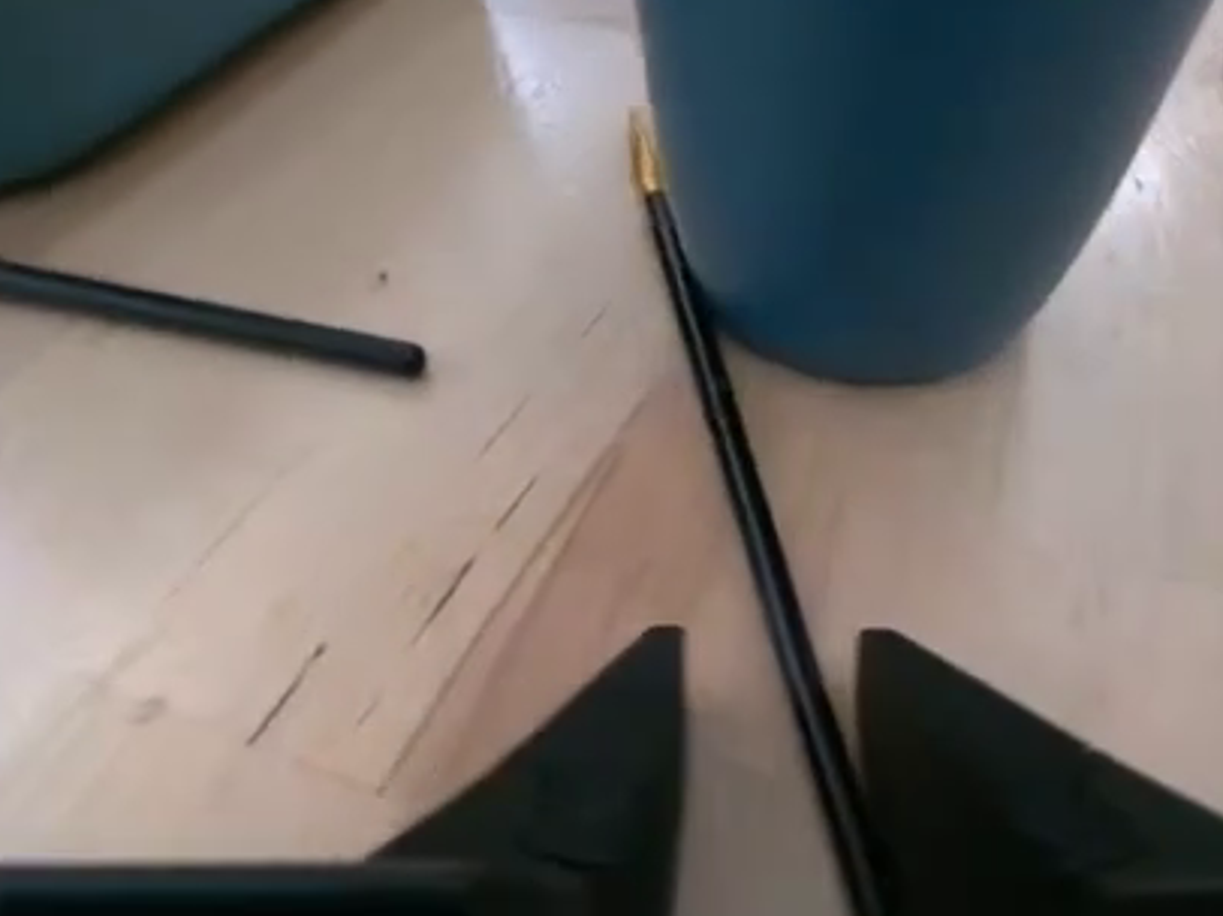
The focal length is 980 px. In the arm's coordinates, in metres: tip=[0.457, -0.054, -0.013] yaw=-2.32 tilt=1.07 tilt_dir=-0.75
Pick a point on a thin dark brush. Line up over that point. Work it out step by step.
Thin dark brush: pixel (754, 534)
Spot straight below the gripper: (776, 681)
Error right in the picture: about -0.003 m
Error up in the picture: about 0.015 m
Picture right, in the arm's axes = (cos(yaw), sin(yaw)) = (cos(-2.32), sin(-2.32)) = (-0.681, -0.732)
Picture up, in the arm's axes = (-sin(yaw), cos(yaw)) = (0.732, -0.681)
Move = error right * picture right + error up * picture up = -0.003 * (-0.681, -0.732) + 0.015 * (0.732, -0.681) = (0.013, -0.008) m
Goal = tip + move = (0.457, -0.054) + (0.013, -0.008) = (0.470, -0.062) m
Distance to move = sqrt(0.013^2 + (-0.008)^2) = 0.015 m
Lined up before the move (within 0.02 m)? 0.015 < 0.02, so yes
